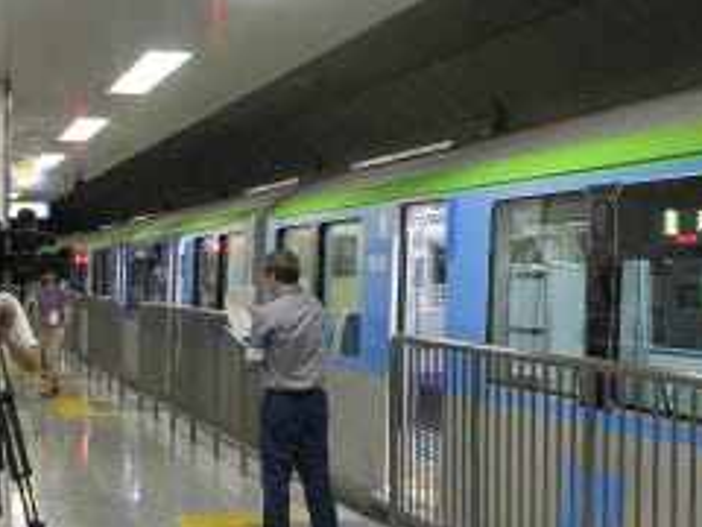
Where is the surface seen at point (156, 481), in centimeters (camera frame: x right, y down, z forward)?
(-136, 153, 1031)

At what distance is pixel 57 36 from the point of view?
30.7 ft

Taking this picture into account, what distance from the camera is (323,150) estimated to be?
60.2 ft

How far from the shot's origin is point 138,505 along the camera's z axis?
30.4ft

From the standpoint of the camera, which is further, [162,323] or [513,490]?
[162,323]

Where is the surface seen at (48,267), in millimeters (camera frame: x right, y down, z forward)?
(-1165, 20, 5761)

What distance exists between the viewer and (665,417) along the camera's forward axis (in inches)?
205

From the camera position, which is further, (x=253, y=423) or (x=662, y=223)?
(x=253, y=423)

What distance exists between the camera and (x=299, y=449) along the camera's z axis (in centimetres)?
765

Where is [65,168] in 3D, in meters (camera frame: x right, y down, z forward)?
(-4.16, -1.38, 21.87)

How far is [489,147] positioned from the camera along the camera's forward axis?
25.8ft

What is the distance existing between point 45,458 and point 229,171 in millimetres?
12075

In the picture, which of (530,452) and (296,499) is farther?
(296,499)

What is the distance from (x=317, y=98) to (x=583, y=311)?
9939mm

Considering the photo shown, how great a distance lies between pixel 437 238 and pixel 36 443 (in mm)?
5166

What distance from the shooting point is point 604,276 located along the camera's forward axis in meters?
6.25

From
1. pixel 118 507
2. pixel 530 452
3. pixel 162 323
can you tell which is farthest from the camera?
pixel 162 323

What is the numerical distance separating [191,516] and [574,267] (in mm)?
3367

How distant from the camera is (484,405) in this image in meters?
6.01

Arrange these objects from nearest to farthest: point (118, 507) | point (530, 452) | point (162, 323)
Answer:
point (530, 452), point (118, 507), point (162, 323)

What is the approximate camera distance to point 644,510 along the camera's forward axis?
5.48 metres

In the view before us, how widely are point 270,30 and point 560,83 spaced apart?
3.37 m

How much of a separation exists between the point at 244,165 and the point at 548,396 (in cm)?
1711
